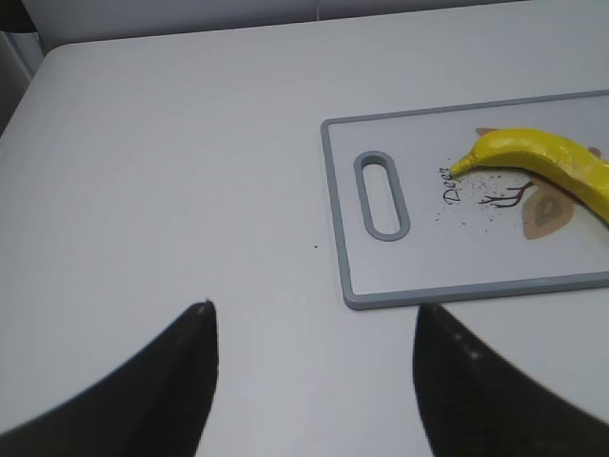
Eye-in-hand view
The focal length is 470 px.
Prompt: Guess how far the banana is from the lens. (Unit: millimetres) Just the number.
Response: 397

Prompt: Guess how far the board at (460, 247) is from the lens. (Unit: millimetres) Just the number.
Response: 376

Prompt: Which side of the fingers is the banana on, and how far over? (Unit: millimetres) Just the number. Count right as positive.
Response: 196

Prompt: Would you say the board is left or right of the gripper?
Response: right

